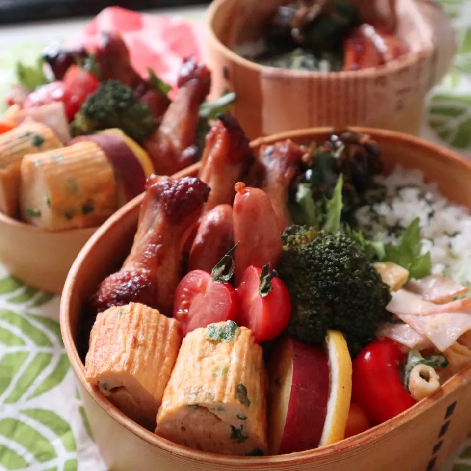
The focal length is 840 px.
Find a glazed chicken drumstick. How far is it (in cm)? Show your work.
Position in the image: (156, 246)
Opposite edges: (126, 303), (189, 177)
Size in the image = √((189 − 126)² + (303 − 177)²) = 141 px
Real size ≈ 6.1 cm
Distance = focal length × real size / size in the image = 840 × 6.1 / 141 = 36.3 cm
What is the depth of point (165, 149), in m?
0.456
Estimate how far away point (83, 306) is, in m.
0.369
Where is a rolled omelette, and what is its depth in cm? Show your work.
Position in the image: (217, 393)
Opposite edges: (212, 452), (222, 323)
Size in the image = √((222 − 212)² + (452 − 323)²) = 129 px
Real size ≈ 4.8 cm
Distance = focal length × real size / size in the image = 840 × 4.8 / 129 = 31.3 cm
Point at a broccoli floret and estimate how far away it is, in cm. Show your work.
Position in the image: (331, 287)
Opposite edges: (291, 226), (367, 343)
Size in the image = √((367 − 291)² + (343 − 226)²) = 140 px
Real size ≈ 5.8 cm
Distance = focal length × real size / size in the image = 840 × 5.8 / 140 = 34.8 cm
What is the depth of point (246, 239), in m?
0.353
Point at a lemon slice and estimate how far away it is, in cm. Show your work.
Position in the image: (337, 388)
Opposite edges: (334, 442), (339, 332)
Size in the image = √((339 − 334)² + (442 − 332)²) = 110 px
Real size ≈ 4.2 cm
Distance = focal length × real size / size in the image = 840 × 4.2 / 110 = 32.1 cm
